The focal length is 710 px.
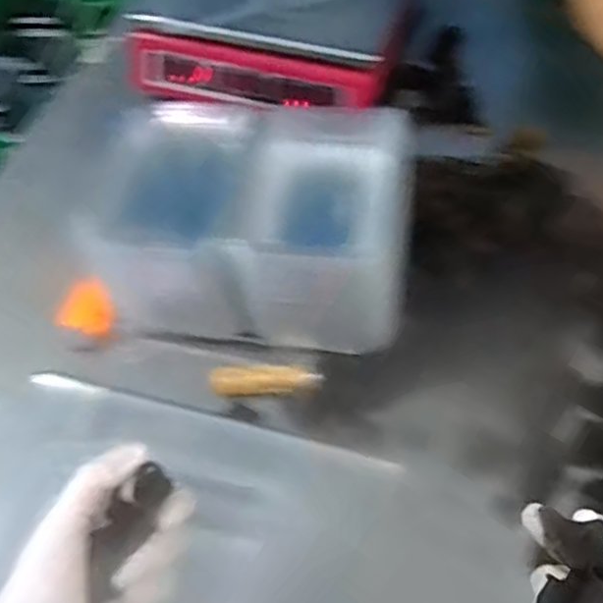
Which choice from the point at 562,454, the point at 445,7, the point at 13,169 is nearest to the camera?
the point at 562,454

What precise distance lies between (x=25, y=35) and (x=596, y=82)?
94.5cm

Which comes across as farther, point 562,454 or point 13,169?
point 13,169

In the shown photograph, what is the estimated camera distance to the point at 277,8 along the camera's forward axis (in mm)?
795

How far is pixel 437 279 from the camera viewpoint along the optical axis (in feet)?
2.22

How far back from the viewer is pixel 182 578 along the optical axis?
48.7cm

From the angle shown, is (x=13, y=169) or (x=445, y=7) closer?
(x=13, y=169)

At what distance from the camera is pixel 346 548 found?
1.668 ft

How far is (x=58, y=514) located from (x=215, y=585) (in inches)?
7.12

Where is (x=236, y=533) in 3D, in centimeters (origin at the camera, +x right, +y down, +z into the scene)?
(-4.5, 15.9, 49.8)

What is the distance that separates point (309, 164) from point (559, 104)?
0.55m

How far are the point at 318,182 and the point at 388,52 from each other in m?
0.24

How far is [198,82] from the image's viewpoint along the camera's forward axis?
33.40 inches

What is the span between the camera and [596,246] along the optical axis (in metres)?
0.71

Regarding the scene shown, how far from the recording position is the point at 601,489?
58.5 cm

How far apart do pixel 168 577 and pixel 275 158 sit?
1.196 ft

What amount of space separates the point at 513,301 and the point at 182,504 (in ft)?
1.36

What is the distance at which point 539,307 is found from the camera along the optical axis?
66.7 cm

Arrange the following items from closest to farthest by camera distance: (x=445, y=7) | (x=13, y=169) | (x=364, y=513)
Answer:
(x=364, y=513), (x=13, y=169), (x=445, y=7)

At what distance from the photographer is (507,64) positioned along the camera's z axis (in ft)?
3.38

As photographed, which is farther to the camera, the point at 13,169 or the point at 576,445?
the point at 13,169

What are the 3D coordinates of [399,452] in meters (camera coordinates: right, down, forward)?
(0.086, 0.132, 0.637)

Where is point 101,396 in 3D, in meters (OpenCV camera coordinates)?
(-0.154, 0.073, 0.553)
